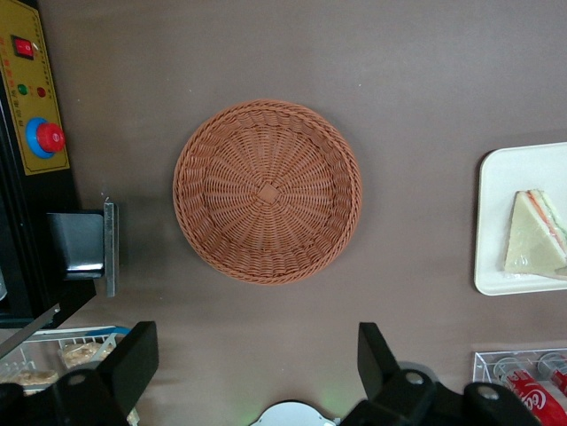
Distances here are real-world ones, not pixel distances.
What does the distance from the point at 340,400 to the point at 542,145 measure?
0.60 meters

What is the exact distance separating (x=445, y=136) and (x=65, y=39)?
24.15 inches

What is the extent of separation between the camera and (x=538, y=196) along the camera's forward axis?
563 mm

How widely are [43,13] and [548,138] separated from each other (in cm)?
80.8

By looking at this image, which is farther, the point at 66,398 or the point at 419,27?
the point at 419,27

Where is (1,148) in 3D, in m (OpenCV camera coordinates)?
(-0.365, -0.088, 0.439)

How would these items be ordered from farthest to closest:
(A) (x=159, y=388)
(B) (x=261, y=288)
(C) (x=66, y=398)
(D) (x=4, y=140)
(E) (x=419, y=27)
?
(A) (x=159, y=388)
(B) (x=261, y=288)
(E) (x=419, y=27)
(D) (x=4, y=140)
(C) (x=66, y=398)

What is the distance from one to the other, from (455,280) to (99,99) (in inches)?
26.97

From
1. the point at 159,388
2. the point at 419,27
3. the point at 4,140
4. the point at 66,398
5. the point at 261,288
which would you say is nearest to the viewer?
the point at 66,398

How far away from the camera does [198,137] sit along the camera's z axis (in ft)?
1.67

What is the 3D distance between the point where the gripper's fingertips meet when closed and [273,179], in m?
0.41

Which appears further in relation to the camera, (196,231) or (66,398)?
(196,231)

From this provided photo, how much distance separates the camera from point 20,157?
46.6cm

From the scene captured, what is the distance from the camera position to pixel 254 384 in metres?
0.70

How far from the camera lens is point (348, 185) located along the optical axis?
0.53 metres

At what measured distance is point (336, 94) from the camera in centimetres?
53.8

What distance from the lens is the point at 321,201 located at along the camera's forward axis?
0.57 meters

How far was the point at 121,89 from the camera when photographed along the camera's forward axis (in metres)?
0.54

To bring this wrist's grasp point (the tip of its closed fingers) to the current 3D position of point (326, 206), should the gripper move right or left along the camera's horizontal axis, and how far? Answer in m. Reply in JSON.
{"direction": "right", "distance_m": 0.080}

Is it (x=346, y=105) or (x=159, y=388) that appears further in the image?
(x=159, y=388)

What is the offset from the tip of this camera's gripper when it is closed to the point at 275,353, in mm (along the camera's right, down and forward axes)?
(-9, 217, 516)

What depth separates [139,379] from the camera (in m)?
0.13

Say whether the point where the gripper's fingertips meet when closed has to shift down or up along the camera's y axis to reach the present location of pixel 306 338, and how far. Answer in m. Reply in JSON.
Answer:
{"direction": "down", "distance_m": 0.182}

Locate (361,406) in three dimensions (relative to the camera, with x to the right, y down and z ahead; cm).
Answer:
(1.9, 4.7, 8.6)

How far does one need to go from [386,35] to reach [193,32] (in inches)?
11.47

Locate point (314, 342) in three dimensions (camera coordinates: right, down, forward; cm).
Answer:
(5.7, 24.3, 67.0)

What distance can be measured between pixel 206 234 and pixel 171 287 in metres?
0.15
